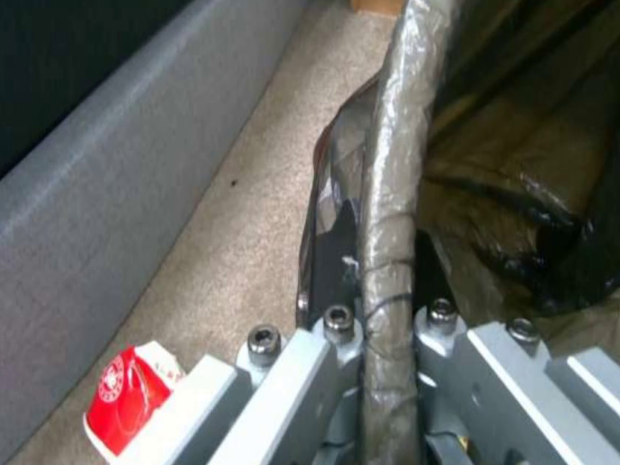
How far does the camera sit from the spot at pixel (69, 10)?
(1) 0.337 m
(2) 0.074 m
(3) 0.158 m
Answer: 1
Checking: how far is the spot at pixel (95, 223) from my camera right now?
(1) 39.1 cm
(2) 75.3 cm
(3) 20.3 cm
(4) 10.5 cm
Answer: 1
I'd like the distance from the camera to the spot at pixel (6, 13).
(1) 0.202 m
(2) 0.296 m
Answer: 2
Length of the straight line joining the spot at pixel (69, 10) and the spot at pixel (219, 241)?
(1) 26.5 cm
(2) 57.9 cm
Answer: 1
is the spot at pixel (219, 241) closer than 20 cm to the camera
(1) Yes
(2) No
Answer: 2
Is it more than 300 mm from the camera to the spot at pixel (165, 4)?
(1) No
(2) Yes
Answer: 2
